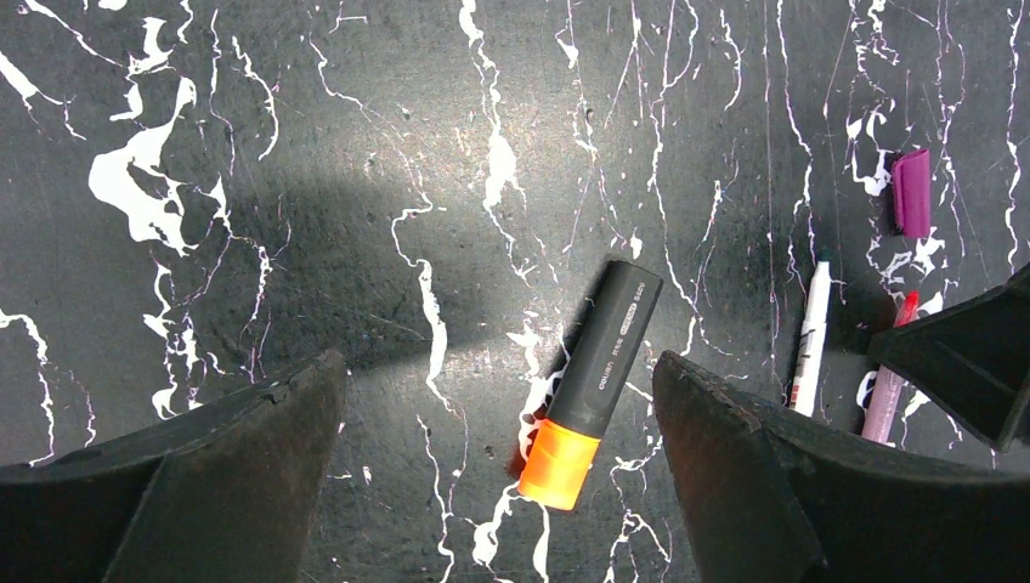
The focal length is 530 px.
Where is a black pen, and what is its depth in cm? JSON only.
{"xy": [609, 352], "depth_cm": 21.6}
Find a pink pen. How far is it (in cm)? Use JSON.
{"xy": [884, 394], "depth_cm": 27.3}
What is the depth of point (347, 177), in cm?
19.2
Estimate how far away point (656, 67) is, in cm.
21.5
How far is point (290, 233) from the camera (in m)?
0.190
